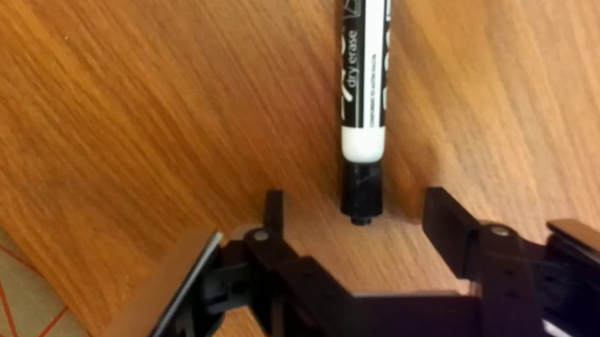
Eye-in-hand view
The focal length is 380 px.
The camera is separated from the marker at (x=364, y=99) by 146 mm.
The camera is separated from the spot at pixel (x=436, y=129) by 165 mm.
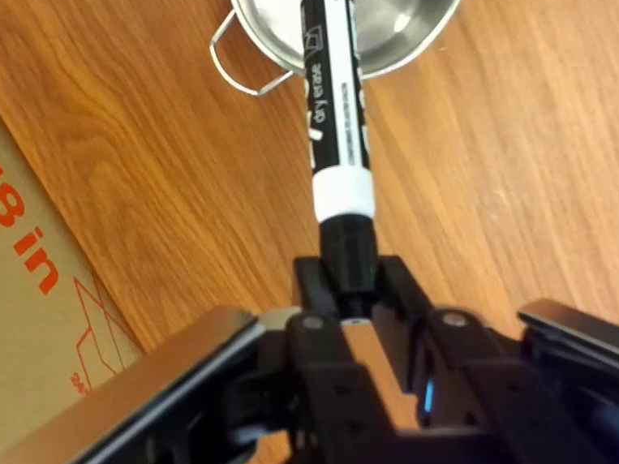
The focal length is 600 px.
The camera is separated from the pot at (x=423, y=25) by 263 mm.
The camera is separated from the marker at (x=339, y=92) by 184 mm.
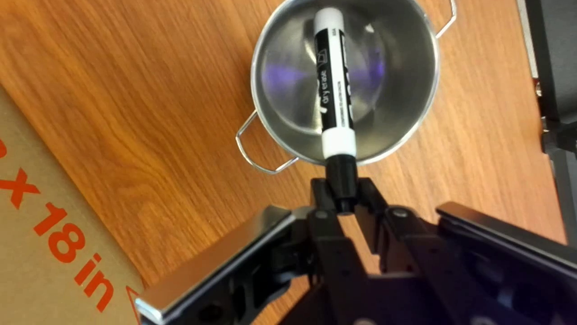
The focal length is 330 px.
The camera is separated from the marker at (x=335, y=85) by 177 mm.
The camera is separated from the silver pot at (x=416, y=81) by 187 mm.
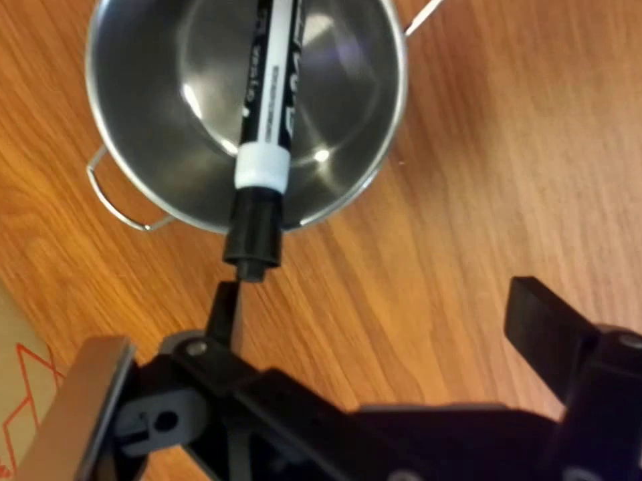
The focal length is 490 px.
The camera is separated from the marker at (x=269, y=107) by 157 mm.
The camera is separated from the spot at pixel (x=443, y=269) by 241 mm.
